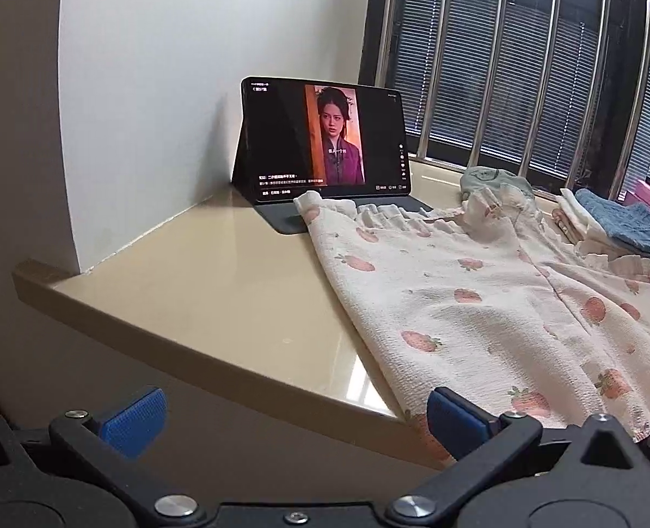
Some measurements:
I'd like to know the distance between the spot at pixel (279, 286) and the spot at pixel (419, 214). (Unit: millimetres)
315 millimeters
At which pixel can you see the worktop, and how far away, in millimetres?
(198, 290), 376 millimeters
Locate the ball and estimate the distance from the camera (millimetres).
not in frame
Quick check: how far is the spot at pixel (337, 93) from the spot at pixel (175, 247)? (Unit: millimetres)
371 millimeters
